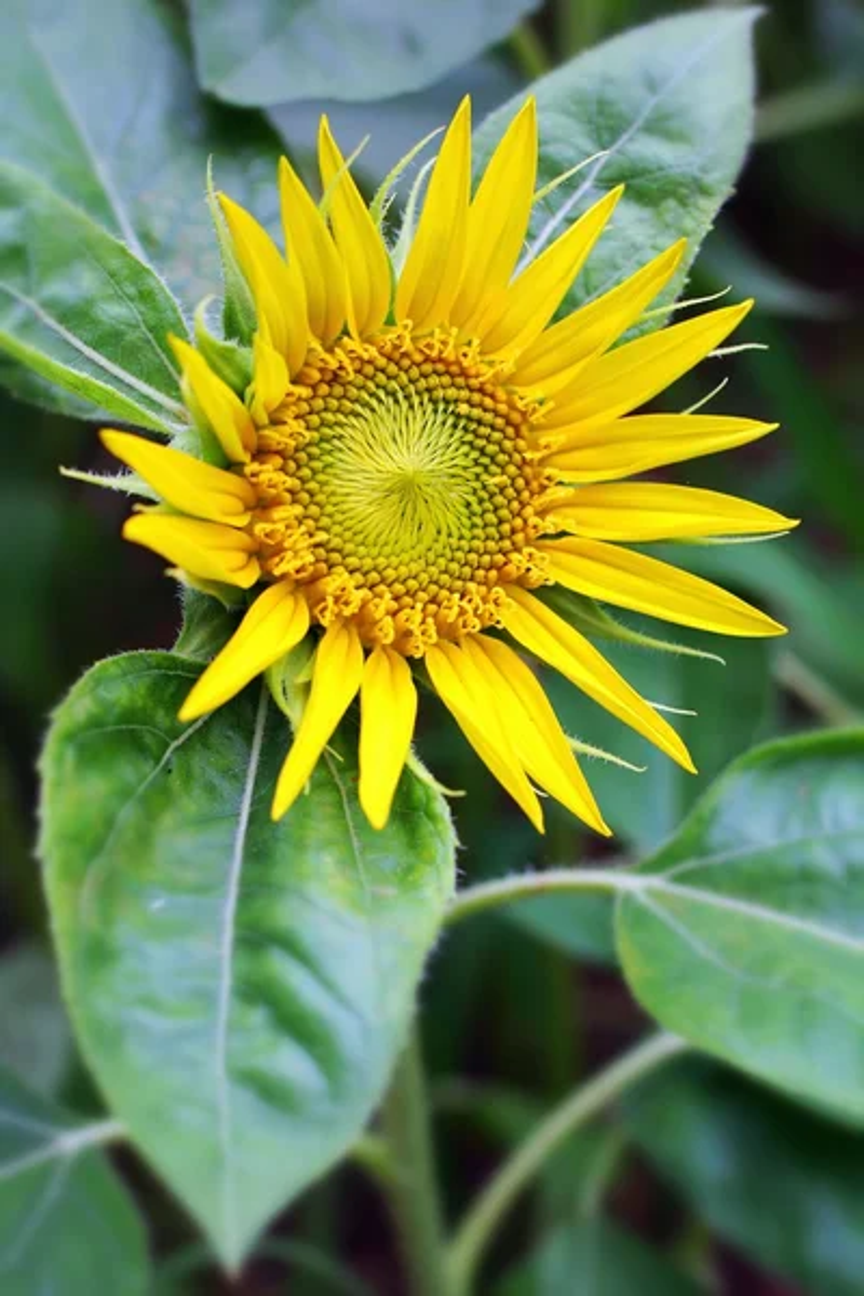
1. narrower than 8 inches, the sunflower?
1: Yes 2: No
1
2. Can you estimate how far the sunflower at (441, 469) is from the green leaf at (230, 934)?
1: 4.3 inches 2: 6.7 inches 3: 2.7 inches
1
